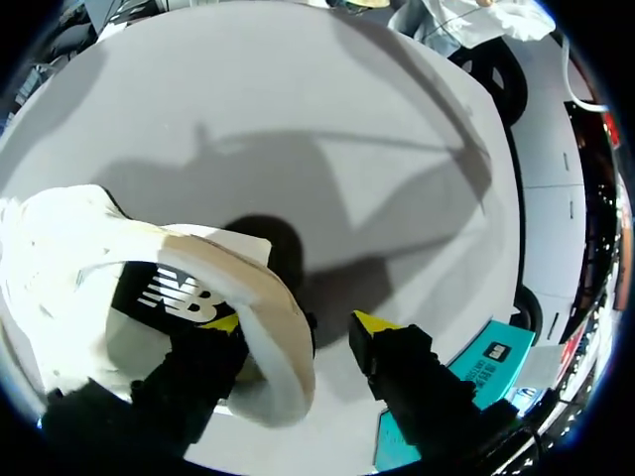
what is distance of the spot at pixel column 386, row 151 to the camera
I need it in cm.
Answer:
Close to 19.4 centimetres.
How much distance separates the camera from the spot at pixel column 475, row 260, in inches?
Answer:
10.8 inches or so.
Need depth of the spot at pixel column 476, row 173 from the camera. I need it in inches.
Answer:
It's roughly 10.6 inches from the lens.
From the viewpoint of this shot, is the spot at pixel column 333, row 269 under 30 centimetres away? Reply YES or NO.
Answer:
YES.
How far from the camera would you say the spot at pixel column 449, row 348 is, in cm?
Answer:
Around 26.6 centimetres.
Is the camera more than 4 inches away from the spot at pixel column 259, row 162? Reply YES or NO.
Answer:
YES.
